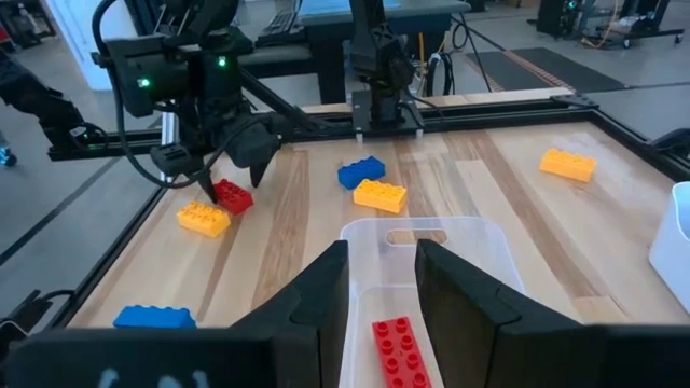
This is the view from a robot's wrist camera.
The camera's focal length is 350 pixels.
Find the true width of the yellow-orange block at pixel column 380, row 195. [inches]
1.4in.
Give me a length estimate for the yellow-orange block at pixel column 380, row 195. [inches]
2.7in.
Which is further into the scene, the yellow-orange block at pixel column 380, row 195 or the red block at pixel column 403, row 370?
The yellow-orange block.
